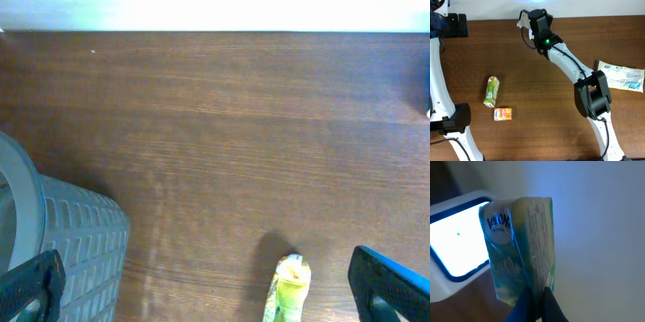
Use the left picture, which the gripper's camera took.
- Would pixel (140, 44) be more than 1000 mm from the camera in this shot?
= no
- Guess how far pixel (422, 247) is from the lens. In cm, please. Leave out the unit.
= 40.8
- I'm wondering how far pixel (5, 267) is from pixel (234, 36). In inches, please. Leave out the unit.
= 21.2
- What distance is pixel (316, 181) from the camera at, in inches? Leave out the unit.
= 17.5
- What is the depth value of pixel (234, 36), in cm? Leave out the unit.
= 50.7
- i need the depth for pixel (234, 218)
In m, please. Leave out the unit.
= 0.450
